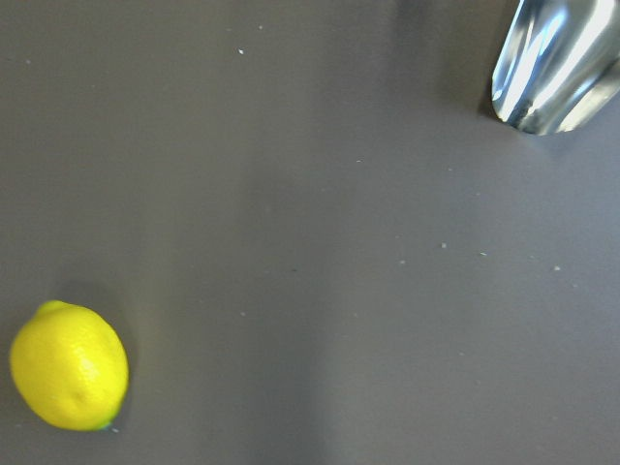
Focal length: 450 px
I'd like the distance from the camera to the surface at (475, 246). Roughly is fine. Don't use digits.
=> three hundred twenty-six millimetres
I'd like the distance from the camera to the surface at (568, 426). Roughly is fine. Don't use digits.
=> three hundred twenty-one millimetres
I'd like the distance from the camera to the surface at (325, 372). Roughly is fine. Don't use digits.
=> three hundred thirty-two millimetres
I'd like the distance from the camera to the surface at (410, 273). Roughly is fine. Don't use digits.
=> three hundred twenty-nine millimetres
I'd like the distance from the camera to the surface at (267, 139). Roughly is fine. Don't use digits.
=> three hundred thirty-six millimetres
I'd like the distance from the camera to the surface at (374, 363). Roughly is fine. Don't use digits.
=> three hundred twenty-nine millimetres
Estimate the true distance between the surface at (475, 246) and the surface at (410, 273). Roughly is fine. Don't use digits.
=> fifty-one millimetres
